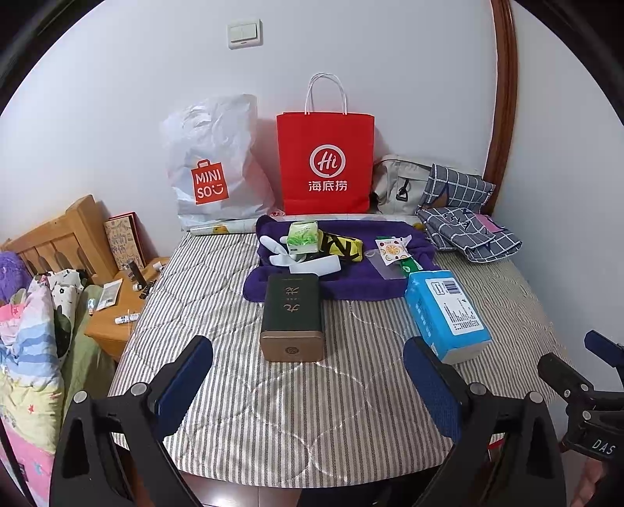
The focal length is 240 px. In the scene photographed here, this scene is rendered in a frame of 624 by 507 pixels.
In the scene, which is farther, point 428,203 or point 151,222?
point 151,222

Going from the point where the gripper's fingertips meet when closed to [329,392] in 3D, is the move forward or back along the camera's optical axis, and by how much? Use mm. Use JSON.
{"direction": "forward", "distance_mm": 158}

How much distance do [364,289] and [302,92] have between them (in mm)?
522

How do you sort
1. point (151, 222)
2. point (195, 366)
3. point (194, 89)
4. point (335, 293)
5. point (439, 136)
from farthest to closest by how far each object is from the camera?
point (151, 222), point (439, 136), point (194, 89), point (335, 293), point (195, 366)

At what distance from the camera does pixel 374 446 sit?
227 millimetres

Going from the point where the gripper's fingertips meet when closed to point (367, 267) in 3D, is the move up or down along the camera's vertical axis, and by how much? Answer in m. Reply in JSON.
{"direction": "up", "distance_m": 0.042}

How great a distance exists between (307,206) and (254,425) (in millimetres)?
514

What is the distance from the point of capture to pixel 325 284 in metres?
0.39

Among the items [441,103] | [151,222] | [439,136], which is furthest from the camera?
[151,222]

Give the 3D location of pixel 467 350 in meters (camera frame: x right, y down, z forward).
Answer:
(0.224, 0.111, 0.269)

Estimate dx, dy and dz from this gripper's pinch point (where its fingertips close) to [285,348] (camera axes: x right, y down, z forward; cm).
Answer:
(-2.9, 6.5, 16.7)

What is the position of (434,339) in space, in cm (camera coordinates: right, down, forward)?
(18.0, 9.8, 29.8)

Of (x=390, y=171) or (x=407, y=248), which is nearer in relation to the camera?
(x=407, y=248)

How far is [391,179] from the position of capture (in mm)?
576

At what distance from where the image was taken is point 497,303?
39.0cm

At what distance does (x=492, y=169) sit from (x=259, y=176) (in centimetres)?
78.1

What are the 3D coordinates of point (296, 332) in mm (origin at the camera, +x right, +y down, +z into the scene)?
(-14, 75, 289)

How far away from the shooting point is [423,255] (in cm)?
45.5

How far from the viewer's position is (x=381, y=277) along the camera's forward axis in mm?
445

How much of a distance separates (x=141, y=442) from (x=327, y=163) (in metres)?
0.59

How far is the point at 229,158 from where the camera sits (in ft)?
1.53

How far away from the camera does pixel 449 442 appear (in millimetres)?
212

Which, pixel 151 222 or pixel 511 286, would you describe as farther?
pixel 151 222

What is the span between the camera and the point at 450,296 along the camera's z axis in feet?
1.09

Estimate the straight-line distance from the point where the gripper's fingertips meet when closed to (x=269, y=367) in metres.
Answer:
0.22

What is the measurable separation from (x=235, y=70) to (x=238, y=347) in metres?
0.66

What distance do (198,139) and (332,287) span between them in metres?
0.43
